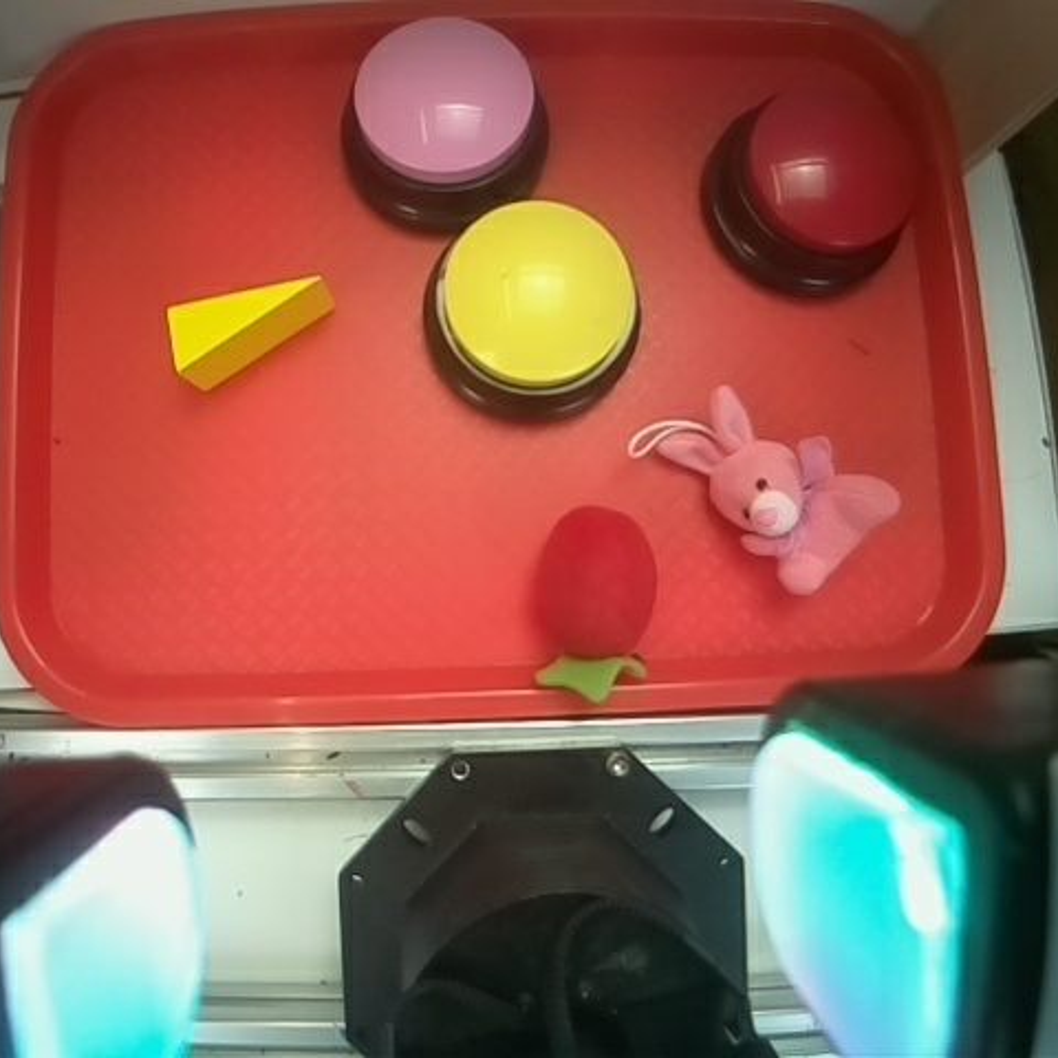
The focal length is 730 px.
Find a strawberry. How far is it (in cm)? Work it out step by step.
Location: (596, 585)
Edge pixels: (596, 508), (596, 702)
Apparent span = 702 - 508 = 194 px
Actual span ≈ 7.2 cm
Depth = focal length × actual span / apparent span = 730 × 7.2 / 194 = 27.1 cm
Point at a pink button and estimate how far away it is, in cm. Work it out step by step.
Location: (446, 109)
Edge pixels: (353, 102), (534, 102)
Apparent span = 534 - 353 = 181 px
Actual span ≈ 6.9 cm
Depth = focal length × actual span / apparent span = 730 × 6.9 / 181 = 27.8 cm
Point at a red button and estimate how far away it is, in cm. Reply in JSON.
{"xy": [825, 173], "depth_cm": 27.5}
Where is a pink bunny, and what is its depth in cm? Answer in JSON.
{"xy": [776, 497], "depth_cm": 26.2}
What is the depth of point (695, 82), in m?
0.31
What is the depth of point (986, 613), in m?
0.29
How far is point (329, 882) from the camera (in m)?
0.28
